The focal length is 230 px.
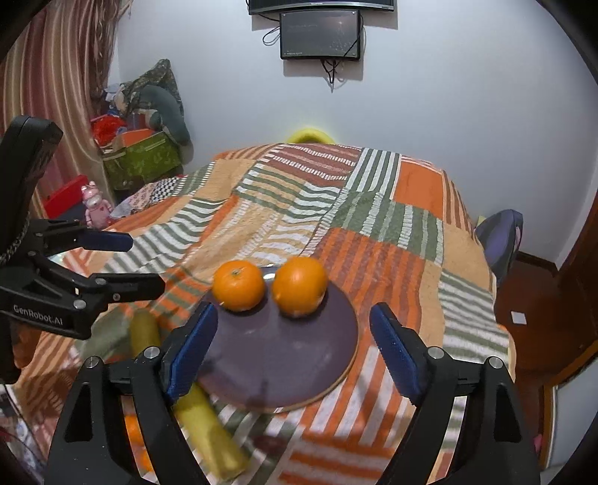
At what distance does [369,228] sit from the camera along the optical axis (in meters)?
0.365

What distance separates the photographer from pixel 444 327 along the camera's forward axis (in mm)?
225

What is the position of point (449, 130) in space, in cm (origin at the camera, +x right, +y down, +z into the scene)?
(80.8, -60.7, 87.3)

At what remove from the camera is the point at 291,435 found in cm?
15.5

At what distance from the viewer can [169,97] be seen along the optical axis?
1.126m

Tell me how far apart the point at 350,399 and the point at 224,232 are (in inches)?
12.41

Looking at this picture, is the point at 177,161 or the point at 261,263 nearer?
the point at 261,263

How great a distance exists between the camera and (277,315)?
0.264 meters

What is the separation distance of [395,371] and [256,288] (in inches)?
7.97

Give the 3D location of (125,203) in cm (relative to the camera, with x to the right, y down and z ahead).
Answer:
(-79.4, -20.8, 87.7)

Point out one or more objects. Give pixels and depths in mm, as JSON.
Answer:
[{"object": "plate", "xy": [283, 358], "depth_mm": 220}]

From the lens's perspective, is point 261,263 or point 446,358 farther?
point 261,263

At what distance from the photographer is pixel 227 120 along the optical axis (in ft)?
4.125

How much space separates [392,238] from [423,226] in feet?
0.250

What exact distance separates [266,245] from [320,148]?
320 mm

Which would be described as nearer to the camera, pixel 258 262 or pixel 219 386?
pixel 219 386

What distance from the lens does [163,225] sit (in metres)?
0.412

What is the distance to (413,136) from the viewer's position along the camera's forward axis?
3.215ft
